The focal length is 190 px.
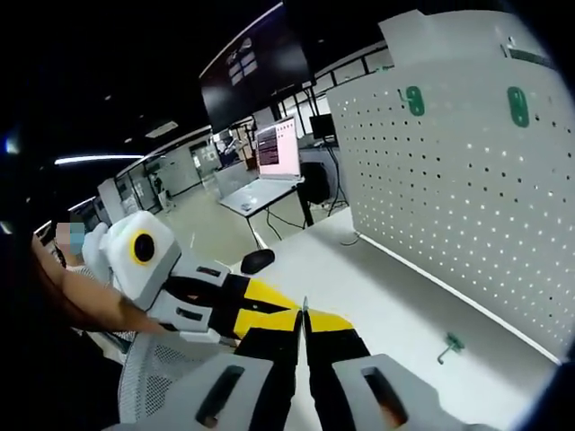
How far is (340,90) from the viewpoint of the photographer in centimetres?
31.0

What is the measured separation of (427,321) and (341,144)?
15.62 inches

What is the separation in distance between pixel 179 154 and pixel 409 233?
630.1 cm

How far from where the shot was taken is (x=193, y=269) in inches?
6.03

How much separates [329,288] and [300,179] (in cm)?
42.9

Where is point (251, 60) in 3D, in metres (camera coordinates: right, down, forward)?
(-0.165, -0.552, 0.466)

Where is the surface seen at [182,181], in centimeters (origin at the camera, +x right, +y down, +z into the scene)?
(-360.0, -119.7, 501.7)

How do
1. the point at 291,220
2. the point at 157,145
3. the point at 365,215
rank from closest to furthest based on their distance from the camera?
the point at 365,215
the point at 291,220
the point at 157,145

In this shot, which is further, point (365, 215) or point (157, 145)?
point (157, 145)

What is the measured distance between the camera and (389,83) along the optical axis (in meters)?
0.210

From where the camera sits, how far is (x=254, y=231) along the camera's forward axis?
8.098 feet

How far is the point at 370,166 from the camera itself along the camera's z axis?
34.9 centimetres

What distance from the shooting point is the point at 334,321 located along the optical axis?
86 mm

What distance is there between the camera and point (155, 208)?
183.55 inches

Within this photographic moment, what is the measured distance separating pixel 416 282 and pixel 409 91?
0.335 metres

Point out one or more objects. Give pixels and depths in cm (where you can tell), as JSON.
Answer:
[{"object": "loose green hook", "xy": [451, 343]}, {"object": "laptop", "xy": [278, 153], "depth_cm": 74.6}, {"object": "pegboard", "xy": [467, 189]}, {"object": "white table", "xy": [359, 279], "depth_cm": 36.6}]

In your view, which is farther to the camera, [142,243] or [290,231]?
[290,231]

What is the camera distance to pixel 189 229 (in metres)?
3.312
